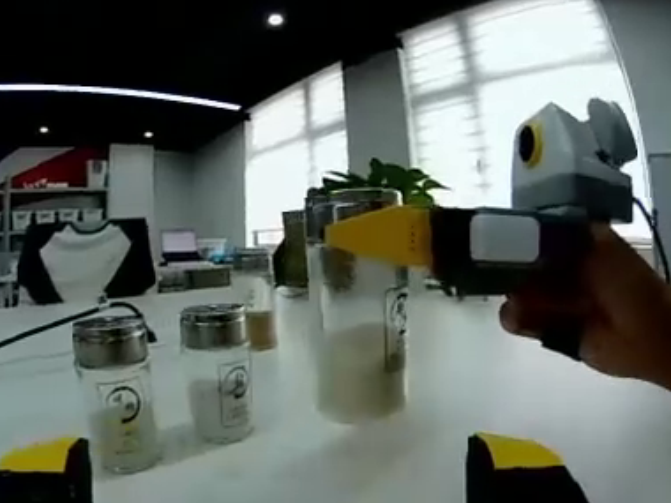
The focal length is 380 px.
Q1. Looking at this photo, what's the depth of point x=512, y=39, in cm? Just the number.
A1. 208.6

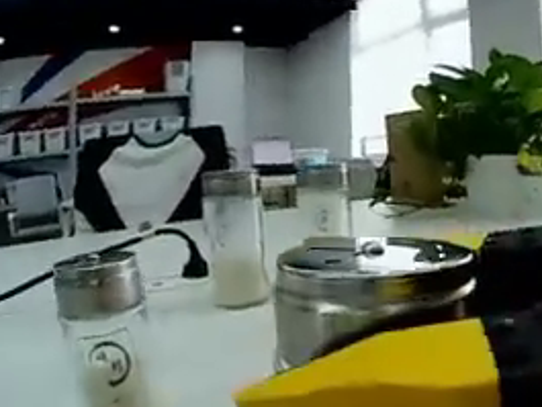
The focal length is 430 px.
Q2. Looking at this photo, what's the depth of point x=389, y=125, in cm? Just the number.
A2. 113.4

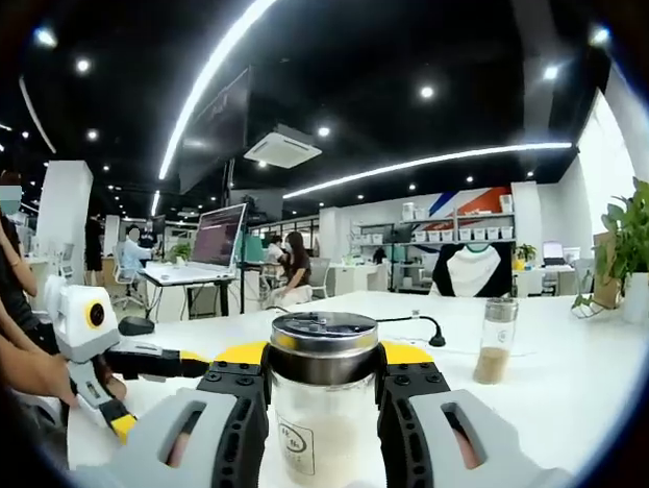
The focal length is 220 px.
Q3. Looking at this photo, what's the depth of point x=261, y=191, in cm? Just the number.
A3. 208.0

